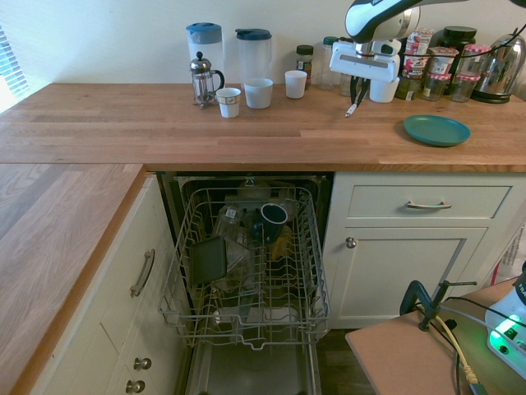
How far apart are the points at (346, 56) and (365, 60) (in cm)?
5.6
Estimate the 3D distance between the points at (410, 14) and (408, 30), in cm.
3.4
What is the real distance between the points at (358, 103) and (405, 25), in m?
0.278
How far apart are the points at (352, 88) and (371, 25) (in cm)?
28.2
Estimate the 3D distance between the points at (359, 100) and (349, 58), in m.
0.133
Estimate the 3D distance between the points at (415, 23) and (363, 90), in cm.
24.2
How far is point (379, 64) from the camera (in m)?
0.921
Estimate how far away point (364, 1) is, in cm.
72.5
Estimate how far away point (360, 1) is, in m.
0.737
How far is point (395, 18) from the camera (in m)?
0.748
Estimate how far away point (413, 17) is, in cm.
76.1
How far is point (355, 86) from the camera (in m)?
0.996
